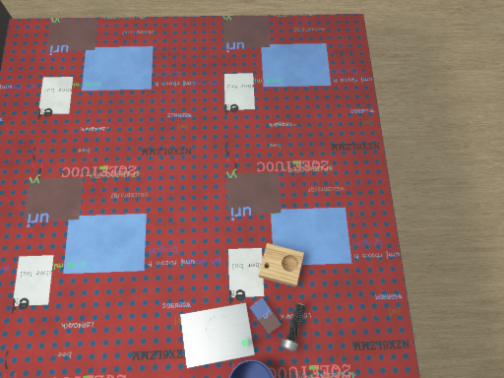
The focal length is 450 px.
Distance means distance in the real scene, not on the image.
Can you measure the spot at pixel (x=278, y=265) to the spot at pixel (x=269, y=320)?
9.9 centimeters

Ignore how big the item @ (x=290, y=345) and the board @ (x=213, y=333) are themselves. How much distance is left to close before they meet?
4.7 centimeters

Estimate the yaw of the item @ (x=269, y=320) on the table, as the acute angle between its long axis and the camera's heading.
40°

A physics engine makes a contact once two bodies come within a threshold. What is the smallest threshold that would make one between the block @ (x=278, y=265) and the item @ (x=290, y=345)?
3.1 centimeters

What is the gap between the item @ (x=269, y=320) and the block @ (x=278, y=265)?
3.7 centimeters

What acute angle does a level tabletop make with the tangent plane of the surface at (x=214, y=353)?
0°

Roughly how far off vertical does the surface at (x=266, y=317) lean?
89°

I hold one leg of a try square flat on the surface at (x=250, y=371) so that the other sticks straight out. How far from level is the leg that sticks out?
90°

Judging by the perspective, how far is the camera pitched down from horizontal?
70°

